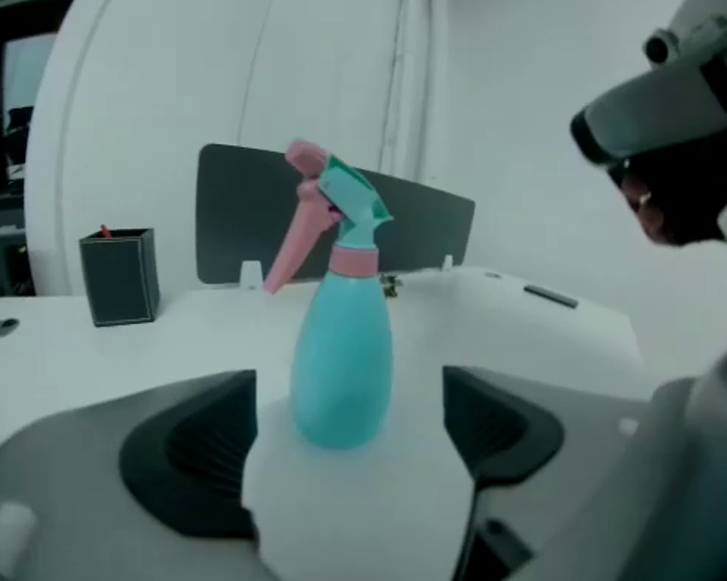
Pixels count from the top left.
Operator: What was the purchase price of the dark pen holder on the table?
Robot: The purchase price cannot be determined from the photo.
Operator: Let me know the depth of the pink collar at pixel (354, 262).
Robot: Along the camera's viewing axis, the pink collar at pixel (354, 262) is 0.115 m out.
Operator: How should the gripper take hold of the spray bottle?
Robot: Grasp the body gently, avoiding the trigger.
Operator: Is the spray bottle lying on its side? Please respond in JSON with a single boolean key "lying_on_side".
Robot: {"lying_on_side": false}
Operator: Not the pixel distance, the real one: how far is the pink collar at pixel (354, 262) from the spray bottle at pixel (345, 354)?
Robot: From the pink collar at pixel (354, 262) to the spray bottle at pixel (345, 354) it is 0.049 m.
